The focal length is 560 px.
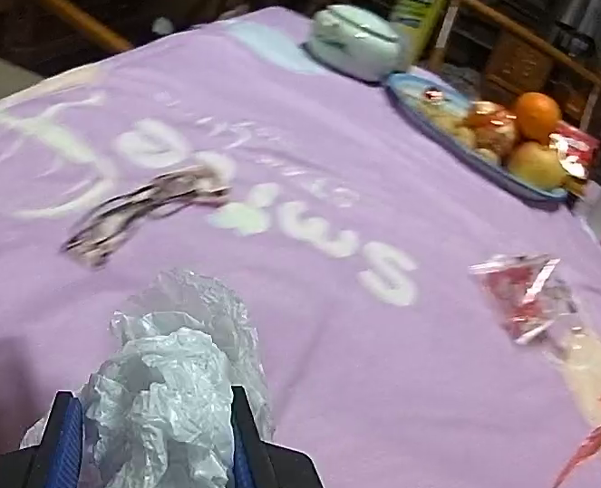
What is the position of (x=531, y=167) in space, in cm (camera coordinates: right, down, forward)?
(32.4, -10.5, 72.0)

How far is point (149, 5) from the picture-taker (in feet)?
7.826

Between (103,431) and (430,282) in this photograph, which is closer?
(103,431)

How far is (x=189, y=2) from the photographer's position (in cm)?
237.4

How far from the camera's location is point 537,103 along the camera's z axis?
28.50 inches

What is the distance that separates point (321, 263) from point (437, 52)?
1346 mm

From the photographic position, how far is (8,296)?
8.69 inches

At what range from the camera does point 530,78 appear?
5.150 feet

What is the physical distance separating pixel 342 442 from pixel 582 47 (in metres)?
3.859

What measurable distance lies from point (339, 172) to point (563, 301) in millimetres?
227

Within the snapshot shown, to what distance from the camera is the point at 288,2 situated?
235.1 cm

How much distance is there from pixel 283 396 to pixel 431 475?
89 mm

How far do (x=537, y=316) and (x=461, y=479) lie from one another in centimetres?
19.3

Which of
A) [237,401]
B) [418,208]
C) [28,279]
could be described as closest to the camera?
[237,401]

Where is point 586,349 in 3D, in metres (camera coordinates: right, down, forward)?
(0.273, 0.092, 0.467)

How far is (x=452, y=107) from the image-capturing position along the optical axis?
0.865 m

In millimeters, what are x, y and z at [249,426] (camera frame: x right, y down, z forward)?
(-9, 34, 101)

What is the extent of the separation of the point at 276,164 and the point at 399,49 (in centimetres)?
47.1

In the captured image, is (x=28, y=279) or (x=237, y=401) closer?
(x=237, y=401)

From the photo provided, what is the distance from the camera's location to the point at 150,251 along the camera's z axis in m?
0.306

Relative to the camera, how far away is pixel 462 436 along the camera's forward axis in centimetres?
30.3

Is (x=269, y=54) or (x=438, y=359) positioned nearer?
(x=438, y=359)

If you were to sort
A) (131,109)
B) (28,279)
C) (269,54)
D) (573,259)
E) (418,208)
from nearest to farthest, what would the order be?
(28,279)
(131,109)
(418,208)
(573,259)
(269,54)
